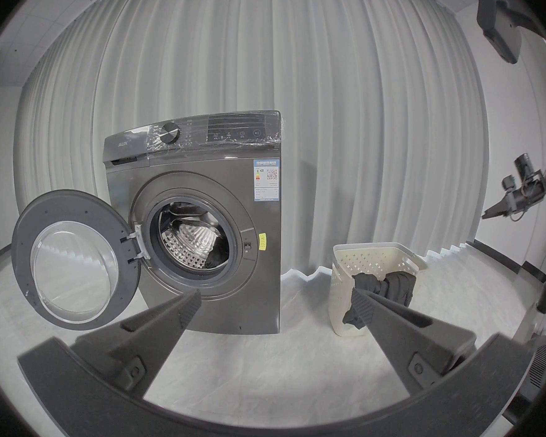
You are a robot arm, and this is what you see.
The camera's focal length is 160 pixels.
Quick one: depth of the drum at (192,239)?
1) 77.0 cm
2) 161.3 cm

1

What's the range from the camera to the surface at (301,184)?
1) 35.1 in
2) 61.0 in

1

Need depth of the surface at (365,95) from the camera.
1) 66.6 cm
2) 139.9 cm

1

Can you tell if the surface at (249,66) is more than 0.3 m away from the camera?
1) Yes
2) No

1

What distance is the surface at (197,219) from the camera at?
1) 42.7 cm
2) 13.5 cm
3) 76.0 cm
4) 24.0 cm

3

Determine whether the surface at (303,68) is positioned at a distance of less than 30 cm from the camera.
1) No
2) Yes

1

